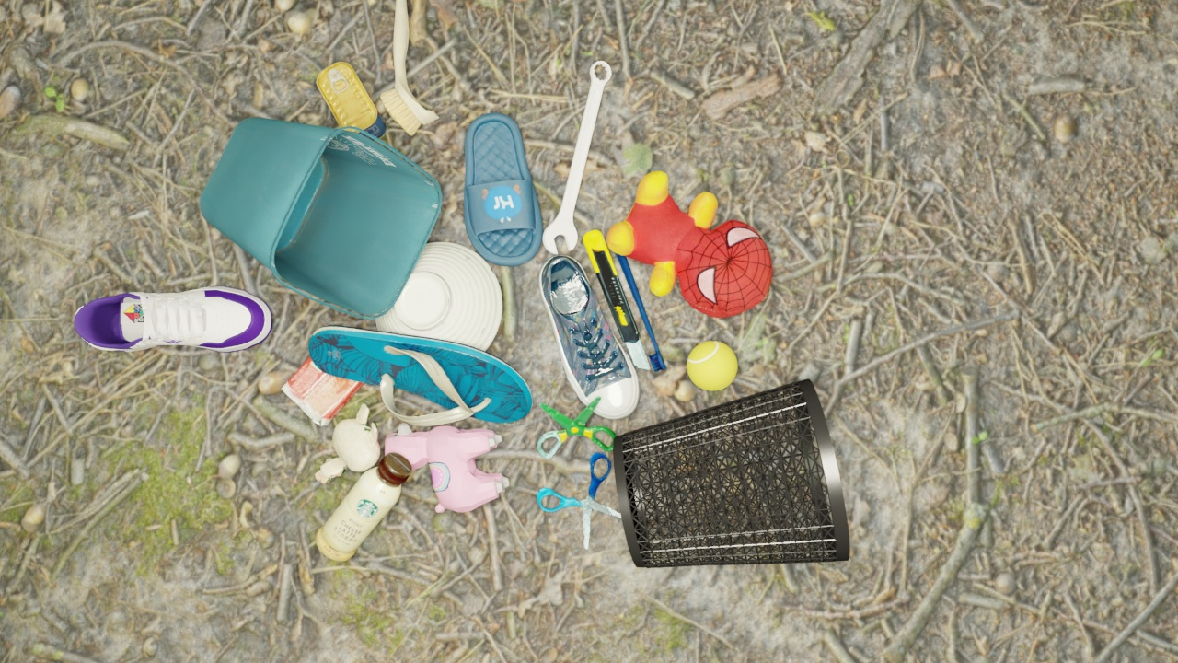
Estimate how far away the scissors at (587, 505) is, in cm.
111.8
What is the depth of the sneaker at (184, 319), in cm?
110.6
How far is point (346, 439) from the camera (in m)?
1.082
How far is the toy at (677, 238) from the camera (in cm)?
109.4
